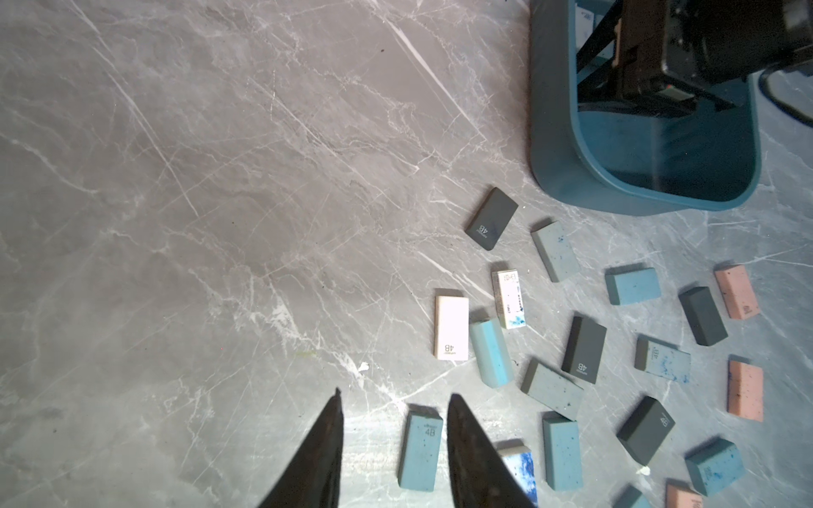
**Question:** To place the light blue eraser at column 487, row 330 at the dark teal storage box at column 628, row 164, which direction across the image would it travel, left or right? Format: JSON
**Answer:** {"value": "right"}

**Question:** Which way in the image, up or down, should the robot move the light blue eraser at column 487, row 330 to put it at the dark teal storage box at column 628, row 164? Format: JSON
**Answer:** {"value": "up"}

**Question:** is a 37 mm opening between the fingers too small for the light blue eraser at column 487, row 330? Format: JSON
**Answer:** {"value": false}

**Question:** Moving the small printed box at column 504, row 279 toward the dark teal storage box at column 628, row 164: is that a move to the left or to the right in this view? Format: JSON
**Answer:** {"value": "right"}

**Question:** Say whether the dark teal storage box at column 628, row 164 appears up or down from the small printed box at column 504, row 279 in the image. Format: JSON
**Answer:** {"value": "up"}

